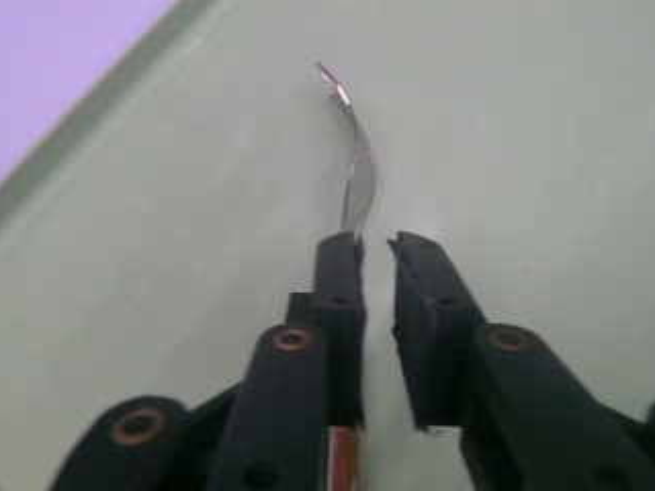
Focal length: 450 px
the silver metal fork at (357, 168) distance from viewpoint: 6.6 in.
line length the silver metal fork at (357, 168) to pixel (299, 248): 1.5 in.
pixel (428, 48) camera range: 7.3 in.
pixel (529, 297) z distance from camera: 5.7 in.
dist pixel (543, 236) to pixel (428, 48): 3.6 in.
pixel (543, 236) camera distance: 6.0 in.
